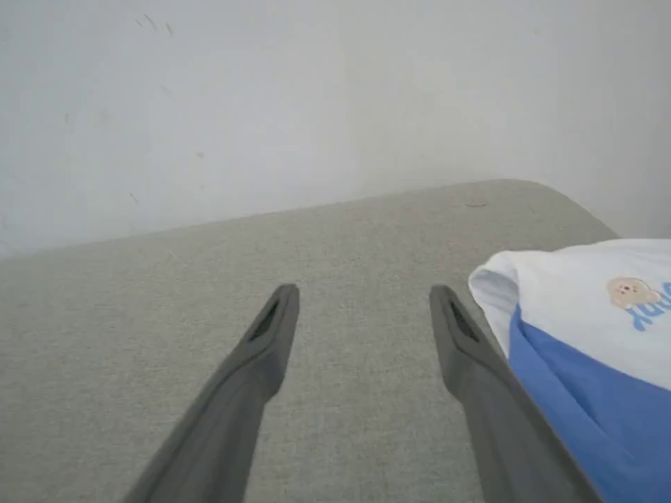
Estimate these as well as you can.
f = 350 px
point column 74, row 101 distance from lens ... 47.8 cm.
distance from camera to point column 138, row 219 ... 59.1 cm.
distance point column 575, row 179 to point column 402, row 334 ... 52.5 cm.
